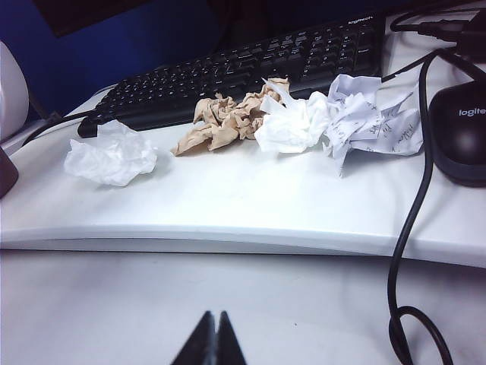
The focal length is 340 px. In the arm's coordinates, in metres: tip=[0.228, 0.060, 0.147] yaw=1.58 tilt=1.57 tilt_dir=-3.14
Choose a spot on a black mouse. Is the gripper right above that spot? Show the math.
Black mouse: pixel (459, 129)
Where the gripper would land: below the picture
Gap right in the picture ≈ 0.124 m
Gap up in the picture ≈ 0.128 m
Picture right, in the arm's axes = (cos(yaw), sin(yaw)) = (cos(1.58), sin(1.58)) = (-0.009, 1.000)
Picture up, in the arm's axes = (-sin(yaw), cos(yaw)) = (-1.000, -0.009)
Move = gap right × picture right + gap up × picture up = 0.124 × (-0.009, 1.000) + 0.128 × (-1.000, -0.009) = (-0.129, 0.123) m
Target = tip + move = (0.228, 0.060) + (-0.129, 0.123) = (0.099, 0.183) m
Length of the move = √((-0.129)² + 0.123²) = 0.178 m
Lined up (within 0.02 m)? 0.178 ≥ 0.02, so no
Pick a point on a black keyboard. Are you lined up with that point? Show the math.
Black keyboard: pixel (251, 72)
Where the gripper would land: below the picture
Gap right in the picture ≈ -0.002 m
Gap up in the picture ≈ 0.373 m
Picture right, in the arm's axes = (cos(yaw), sin(yaw)) = (cos(1.58), sin(1.58)) = (-0.009, 1.000)
Picture up, in the arm's axes = (-sin(yaw), cos(yaw)) = (-1.000, -0.009)
Move = gap right × picture right + gap up × picture up = -0.002 × (-0.009, 1.000) + 0.373 × (-1.000, -0.009) = (-0.373, -0.005) m
Target = tip + move = (0.228, 0.060) + (-0.373, -0.005) = (-0.145, 0.055) m
Length of the move = √((-0.373)² + (-0.005)²) = 0.373 m
Lined up (within 0.02 m)? 0.373 ≥ 0.02, so no
